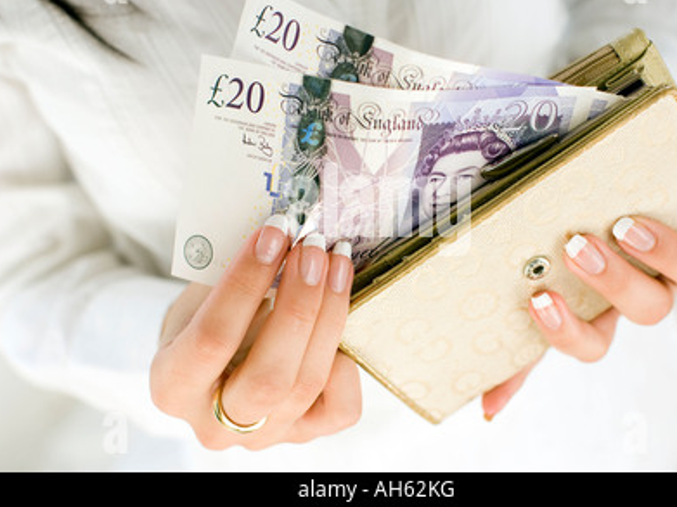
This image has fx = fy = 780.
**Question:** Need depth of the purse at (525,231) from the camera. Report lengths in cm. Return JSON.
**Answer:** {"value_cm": 25.1}

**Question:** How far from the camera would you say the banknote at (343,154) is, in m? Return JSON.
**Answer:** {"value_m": 0.250}

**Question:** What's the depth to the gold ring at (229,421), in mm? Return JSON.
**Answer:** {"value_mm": 255}

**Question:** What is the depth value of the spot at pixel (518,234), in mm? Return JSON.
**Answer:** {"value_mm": 251}

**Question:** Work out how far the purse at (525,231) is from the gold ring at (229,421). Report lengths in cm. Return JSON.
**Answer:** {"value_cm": 11.5}

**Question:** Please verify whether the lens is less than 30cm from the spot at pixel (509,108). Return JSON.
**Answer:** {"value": true}

